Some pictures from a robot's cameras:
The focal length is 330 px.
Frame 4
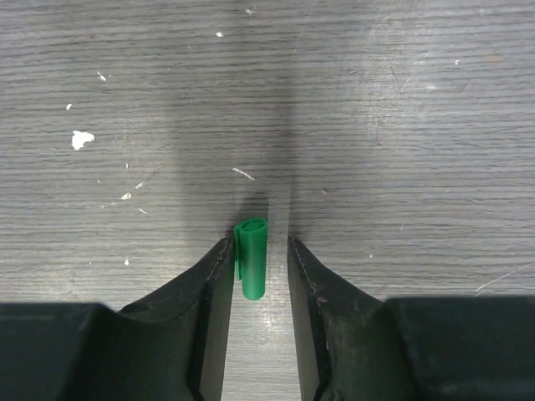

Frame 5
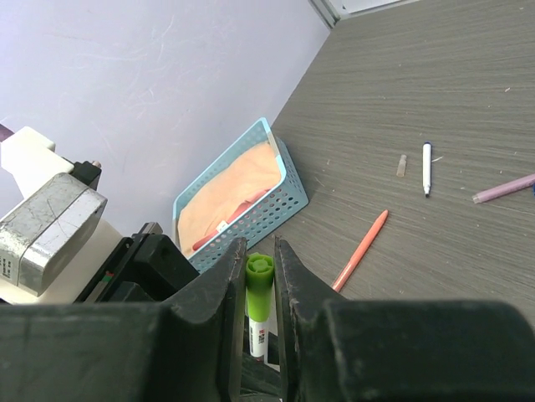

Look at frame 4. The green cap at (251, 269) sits 14.5 centimetres from the camera.
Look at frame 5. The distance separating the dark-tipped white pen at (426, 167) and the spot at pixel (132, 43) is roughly 58.3 centimetres.
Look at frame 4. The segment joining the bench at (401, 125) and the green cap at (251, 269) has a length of 8.4 centimetres.
